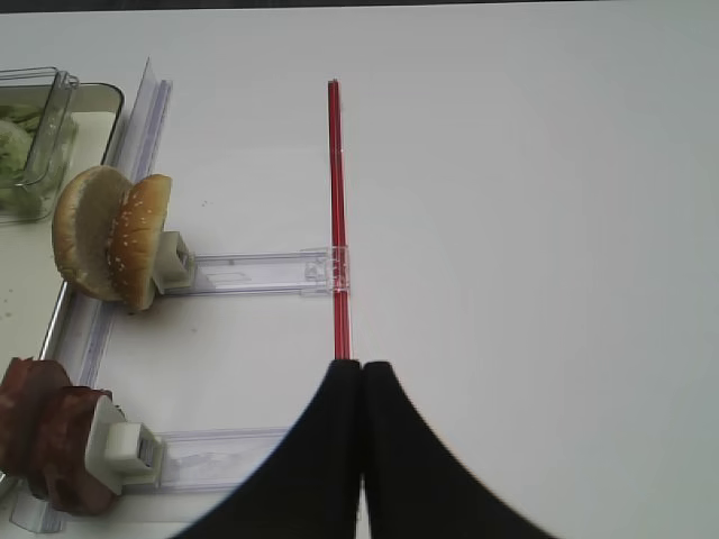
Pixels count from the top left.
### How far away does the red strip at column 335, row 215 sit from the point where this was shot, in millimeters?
443 millimeters

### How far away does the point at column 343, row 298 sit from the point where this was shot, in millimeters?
396 millimeters

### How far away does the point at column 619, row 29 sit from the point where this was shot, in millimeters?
602 millimeters

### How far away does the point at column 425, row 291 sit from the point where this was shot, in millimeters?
401 millimeters

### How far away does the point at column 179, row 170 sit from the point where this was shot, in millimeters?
471 millimeters

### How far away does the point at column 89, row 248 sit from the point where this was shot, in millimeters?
336 millimeters

